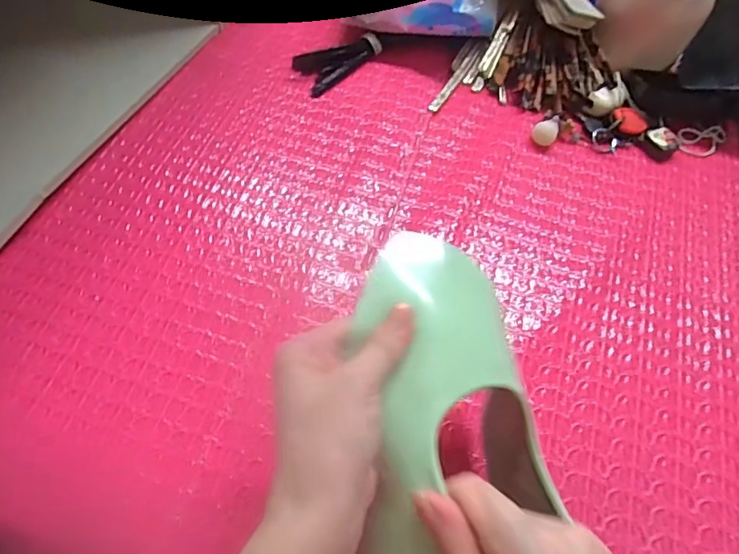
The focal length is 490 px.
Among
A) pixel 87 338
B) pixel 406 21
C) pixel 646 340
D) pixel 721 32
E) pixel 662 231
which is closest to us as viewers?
pixel 87 338

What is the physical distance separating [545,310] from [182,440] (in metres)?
0.276

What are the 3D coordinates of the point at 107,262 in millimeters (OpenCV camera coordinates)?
(-202, -11, 357)

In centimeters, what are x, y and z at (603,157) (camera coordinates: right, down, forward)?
(21.7, -11.2, 48.0)

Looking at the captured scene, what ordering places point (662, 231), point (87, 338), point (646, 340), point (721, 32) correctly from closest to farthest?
point (87, 338) < point (646, 340) < point (662, 231) < point (721, 32)

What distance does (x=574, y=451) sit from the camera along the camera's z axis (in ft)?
1.092

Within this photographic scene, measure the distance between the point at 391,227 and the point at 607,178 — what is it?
8.31 inches

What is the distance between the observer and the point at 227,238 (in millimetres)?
383

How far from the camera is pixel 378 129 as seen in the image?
17.97 inches

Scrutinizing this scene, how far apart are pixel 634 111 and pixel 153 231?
45.9cm

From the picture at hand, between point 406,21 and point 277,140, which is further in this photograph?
point 406,21

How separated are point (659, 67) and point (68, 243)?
0.574m

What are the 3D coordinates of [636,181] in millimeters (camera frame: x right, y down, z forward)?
(240, -87, 468)

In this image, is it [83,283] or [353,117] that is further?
[353,117]

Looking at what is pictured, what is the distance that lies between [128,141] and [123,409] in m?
0.245

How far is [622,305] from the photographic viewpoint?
396mm

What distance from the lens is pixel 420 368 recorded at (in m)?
0.245

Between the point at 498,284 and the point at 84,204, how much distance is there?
1.121 feet

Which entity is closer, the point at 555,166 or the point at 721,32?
the point at 555,166

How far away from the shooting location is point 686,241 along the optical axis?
438mm

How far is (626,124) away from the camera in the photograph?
1.583ft

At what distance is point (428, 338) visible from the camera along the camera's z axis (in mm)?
253

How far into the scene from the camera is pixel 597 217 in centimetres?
44.0
